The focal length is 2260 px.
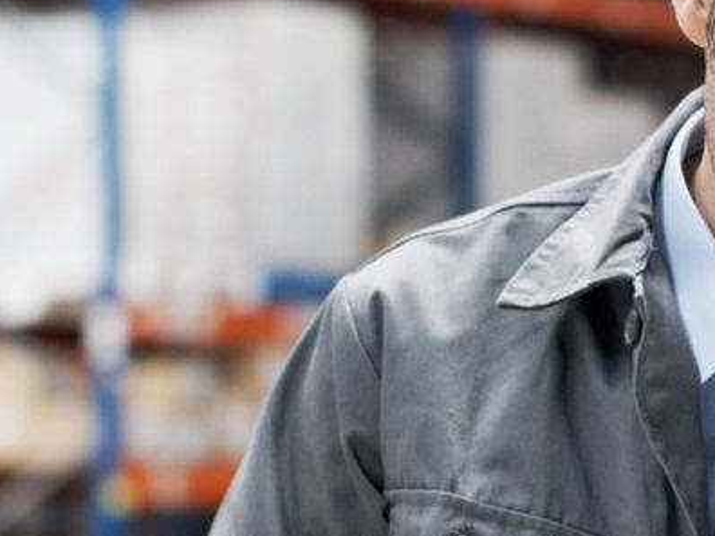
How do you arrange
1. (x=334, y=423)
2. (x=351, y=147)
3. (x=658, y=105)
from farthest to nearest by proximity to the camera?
(x=658, y=105)
(x=351, y=147)
(x=334, y=423)

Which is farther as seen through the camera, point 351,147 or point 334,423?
point 351,147

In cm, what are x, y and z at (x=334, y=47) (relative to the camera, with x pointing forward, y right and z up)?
(542, -5, 52)

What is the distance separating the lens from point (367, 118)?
5639 millimetres

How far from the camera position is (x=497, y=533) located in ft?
5.96

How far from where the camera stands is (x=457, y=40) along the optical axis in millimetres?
5893

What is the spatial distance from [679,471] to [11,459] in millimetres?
3928

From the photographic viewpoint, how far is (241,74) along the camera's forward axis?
5237 millimetres

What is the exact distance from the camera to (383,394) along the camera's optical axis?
1914 millimetres

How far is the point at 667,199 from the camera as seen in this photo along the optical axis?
199 centimetres

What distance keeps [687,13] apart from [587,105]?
4.23 m

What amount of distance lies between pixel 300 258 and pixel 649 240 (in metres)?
3.47

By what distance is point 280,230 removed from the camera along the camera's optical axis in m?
5.34

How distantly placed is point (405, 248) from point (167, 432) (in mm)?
3310

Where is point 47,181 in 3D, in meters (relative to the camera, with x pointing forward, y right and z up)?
(5.36, -0.70, 0.20)

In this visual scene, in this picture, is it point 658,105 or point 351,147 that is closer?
point 351,147

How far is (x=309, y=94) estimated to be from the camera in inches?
211

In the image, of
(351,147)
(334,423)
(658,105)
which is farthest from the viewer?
(658,105)

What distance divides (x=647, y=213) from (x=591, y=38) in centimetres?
477

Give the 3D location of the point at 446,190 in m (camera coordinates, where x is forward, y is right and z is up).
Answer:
(5.88, 0.23, 0.20)

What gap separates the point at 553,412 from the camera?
1866mm

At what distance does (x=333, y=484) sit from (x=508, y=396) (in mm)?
172
